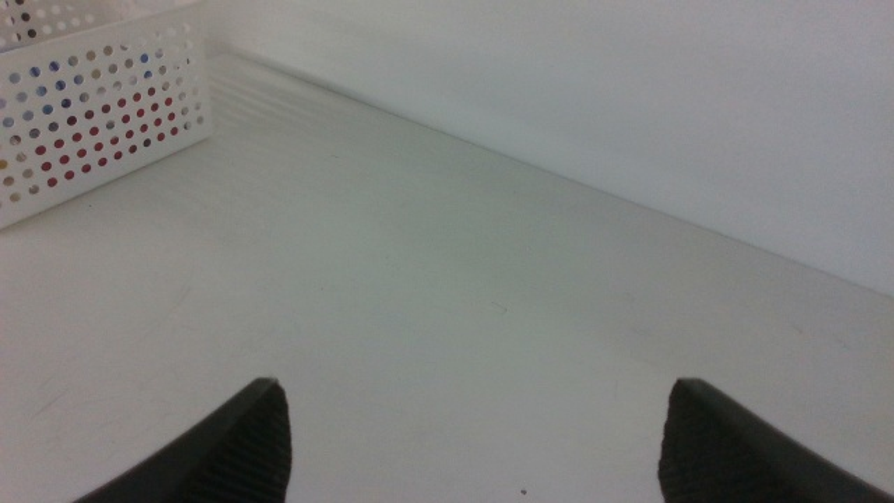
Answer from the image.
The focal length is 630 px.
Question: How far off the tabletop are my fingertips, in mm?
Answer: approx. 259 millimetres

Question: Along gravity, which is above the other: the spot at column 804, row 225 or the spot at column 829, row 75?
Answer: the spot at column 829, row 75

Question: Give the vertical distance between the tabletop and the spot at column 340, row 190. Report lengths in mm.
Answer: approx. 0 millimetres

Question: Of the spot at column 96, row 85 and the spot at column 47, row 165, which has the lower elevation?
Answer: the spot at column 47, row 165

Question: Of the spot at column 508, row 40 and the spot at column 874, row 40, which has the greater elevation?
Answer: the spot at column 874, row 40

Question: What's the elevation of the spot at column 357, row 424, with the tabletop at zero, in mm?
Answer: approx. 0 millimetres

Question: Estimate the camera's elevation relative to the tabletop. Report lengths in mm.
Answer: approx. 357 millimetres

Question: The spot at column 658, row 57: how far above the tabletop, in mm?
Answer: approx. 150 millimetres

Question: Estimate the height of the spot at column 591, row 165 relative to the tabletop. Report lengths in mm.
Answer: approx. 26 millimetres

